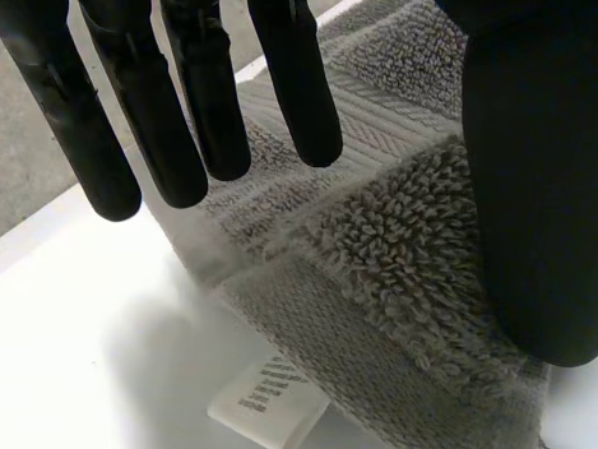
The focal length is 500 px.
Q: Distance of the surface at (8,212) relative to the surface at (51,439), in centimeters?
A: ~31.6 centimeters
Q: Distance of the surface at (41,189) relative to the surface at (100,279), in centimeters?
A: ~21.0 centimeters
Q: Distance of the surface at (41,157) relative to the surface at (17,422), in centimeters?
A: ~31.4 centimeters
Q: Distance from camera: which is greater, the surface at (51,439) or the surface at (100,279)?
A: It's the surface at (100,279).
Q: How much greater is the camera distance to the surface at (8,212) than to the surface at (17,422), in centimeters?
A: I'd say 22.3 centimeters.
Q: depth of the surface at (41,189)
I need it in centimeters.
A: 50.2 centimeters, roughly.
